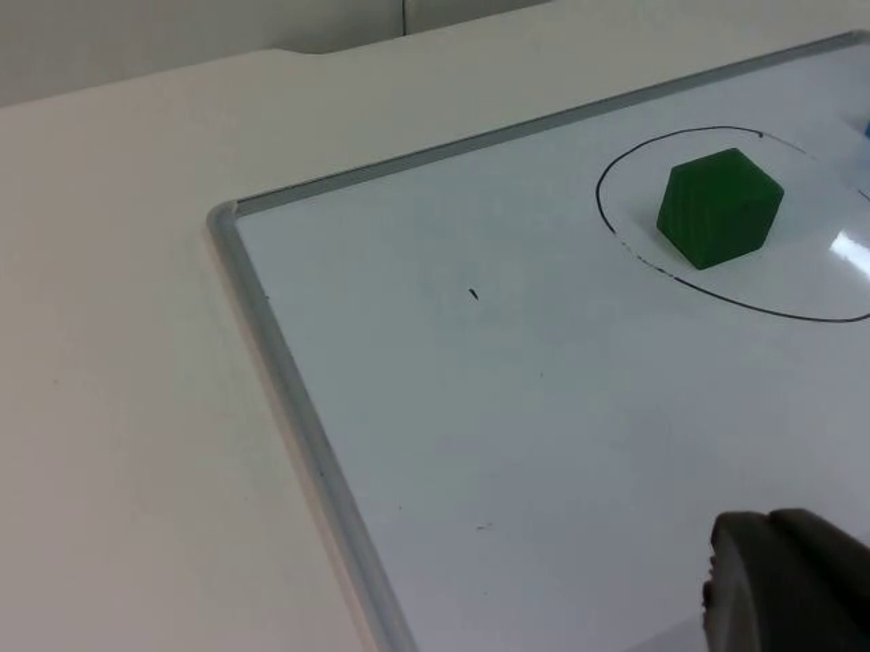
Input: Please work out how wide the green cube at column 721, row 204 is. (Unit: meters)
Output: 0.079 m
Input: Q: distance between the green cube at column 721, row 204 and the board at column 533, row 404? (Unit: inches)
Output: 6.6 in
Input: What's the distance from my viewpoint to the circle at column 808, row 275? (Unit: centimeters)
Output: 53.6 cm
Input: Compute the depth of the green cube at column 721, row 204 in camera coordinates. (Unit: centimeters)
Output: 50.2 cm
